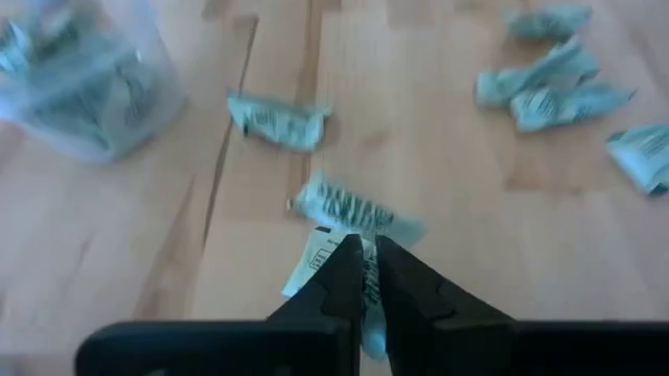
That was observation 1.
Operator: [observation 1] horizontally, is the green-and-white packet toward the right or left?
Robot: right
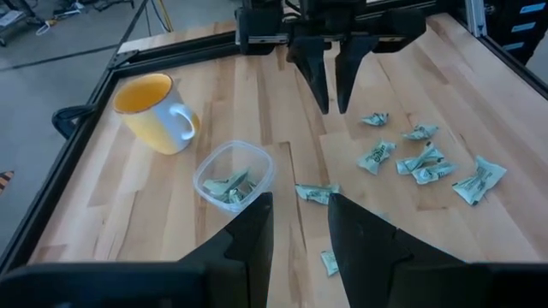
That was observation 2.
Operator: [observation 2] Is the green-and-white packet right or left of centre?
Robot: right
